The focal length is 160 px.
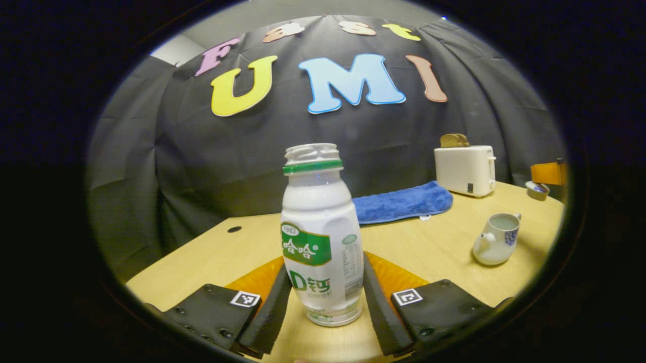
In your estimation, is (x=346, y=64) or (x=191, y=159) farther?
(x=191, y=159)

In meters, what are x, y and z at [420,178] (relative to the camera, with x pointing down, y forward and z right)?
(-0.027, 0.537, 0.369)

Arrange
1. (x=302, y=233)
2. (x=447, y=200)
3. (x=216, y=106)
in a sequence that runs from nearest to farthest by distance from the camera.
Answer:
(x=302, y=233), (x=447, y=200), (x=216, y=106)

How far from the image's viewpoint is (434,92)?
1.523 feet

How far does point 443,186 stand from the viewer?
0.490 metres

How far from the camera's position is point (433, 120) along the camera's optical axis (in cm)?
48.9

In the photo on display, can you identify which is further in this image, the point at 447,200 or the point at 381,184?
the point at 381,184

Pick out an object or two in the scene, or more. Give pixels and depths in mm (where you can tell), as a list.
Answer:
- white toaster (466, 169)
- wooden table (434, 249): 211 mm
- teapot (496, 237)
- blue towel (403, 201): 403 mm
- water bottle (321, 236)
- small lid (537, 189)

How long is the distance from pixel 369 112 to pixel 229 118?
0.544m

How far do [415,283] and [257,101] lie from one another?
2.291 ft

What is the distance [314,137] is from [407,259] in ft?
1.579

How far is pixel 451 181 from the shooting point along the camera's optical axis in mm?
441

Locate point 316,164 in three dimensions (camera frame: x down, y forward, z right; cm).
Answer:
(-1.3, 9.0, -0.4)

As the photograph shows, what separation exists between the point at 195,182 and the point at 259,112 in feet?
1.560

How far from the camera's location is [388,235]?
1.011ft

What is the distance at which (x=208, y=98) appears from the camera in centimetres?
51.6

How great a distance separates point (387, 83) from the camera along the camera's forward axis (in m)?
0.473

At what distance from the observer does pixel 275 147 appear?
54.3 centimetres
